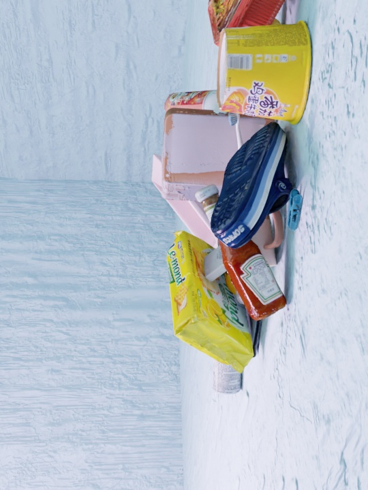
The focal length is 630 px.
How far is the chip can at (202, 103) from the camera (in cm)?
122.9
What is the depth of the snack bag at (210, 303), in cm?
110.3
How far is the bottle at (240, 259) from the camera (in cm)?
90.2
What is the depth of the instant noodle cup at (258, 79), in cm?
85.0
